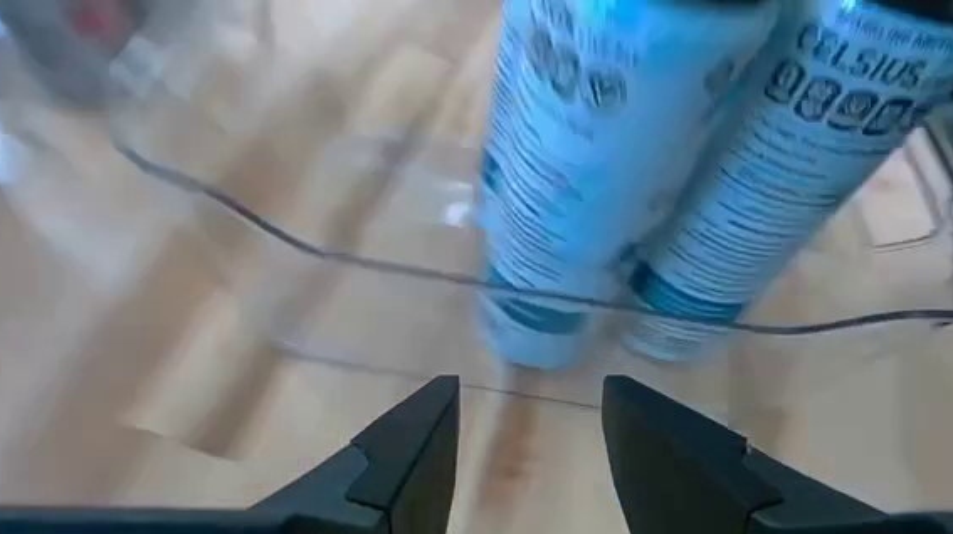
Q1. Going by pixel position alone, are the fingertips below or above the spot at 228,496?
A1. Above

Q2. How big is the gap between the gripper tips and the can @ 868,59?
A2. Around 10.6 centimeters

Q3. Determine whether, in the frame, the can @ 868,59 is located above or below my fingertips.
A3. Above

